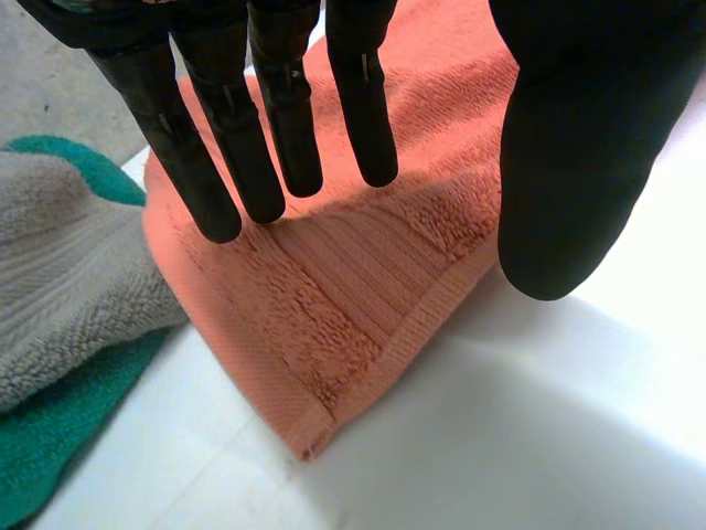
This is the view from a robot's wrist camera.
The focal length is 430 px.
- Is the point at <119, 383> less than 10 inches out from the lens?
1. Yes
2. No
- 1. Yes
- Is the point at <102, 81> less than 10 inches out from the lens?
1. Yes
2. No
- 2. No
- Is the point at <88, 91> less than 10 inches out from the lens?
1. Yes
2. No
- 2. No
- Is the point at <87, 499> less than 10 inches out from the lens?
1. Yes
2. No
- 1. Yes
